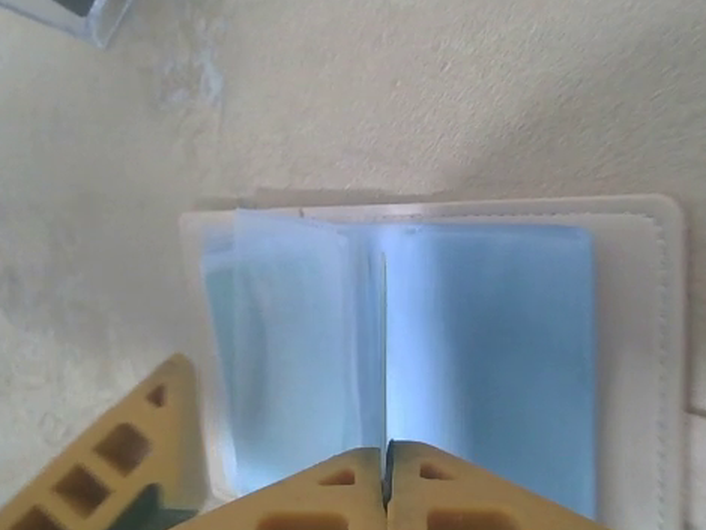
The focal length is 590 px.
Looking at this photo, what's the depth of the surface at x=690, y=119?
Depth: 4.0 inches.
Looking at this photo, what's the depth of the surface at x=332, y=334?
Depth: 6.6 inches.
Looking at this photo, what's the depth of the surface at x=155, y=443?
Depth: 5.5 inches.
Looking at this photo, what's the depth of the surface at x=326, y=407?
Depth: 6.8 inches.
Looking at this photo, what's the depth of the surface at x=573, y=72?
Depth: 4.5 inches.
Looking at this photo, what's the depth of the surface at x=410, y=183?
Depth: 5.8 inches.
